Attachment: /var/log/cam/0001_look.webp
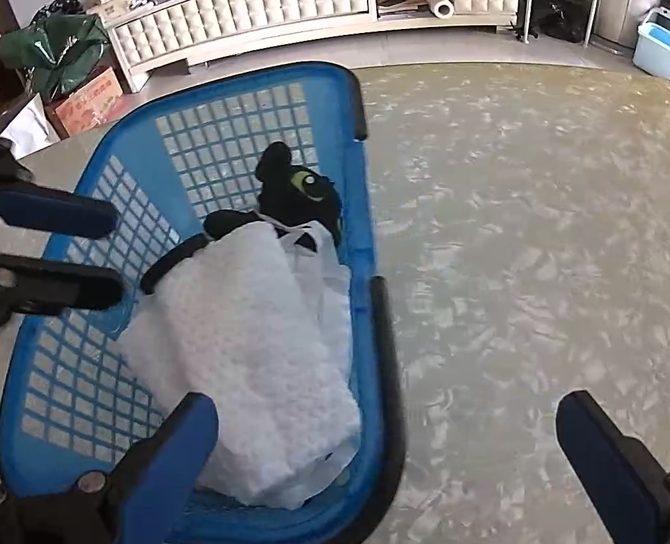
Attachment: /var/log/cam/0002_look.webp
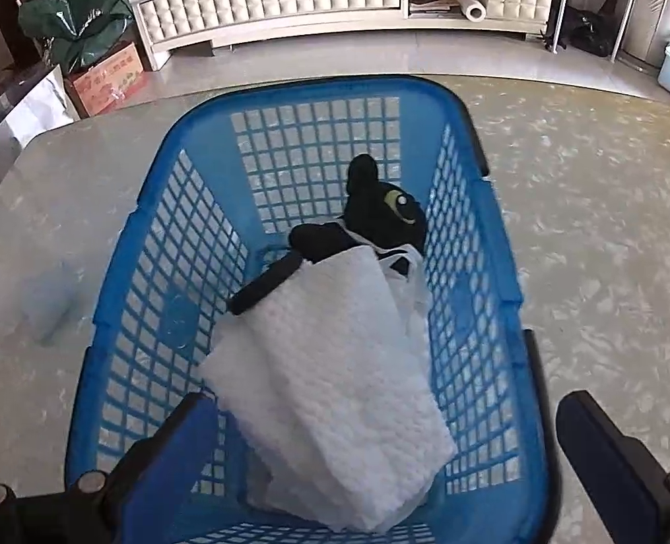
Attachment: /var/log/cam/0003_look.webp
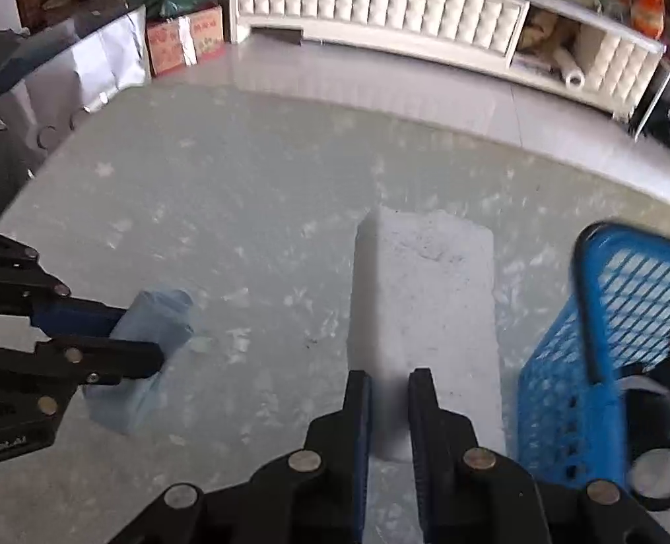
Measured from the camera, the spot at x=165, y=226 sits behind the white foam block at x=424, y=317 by 20.5 cm.
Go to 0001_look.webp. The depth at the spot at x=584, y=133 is 36.0 cm.
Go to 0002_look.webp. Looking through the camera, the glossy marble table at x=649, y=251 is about 28.9 cm away.
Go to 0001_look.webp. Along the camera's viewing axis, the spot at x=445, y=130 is 38.7 cm out.
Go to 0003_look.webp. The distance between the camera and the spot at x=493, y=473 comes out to 6.5 cm.
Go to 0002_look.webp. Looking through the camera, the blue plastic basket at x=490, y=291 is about 15.0 cm away.
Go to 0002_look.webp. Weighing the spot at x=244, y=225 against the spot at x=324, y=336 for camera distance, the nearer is the spot at x=324, y=336.
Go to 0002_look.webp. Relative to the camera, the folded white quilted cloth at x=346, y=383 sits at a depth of 17.3 cm.
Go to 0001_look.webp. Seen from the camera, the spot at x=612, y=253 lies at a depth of 27.4 cm.
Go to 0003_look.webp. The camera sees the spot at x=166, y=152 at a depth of 38.5 cm.
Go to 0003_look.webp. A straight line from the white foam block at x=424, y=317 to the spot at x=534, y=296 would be 21.8 cm long.
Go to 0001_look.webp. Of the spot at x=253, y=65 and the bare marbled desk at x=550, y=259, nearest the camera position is the bare marbled desk at x=550, y=259.
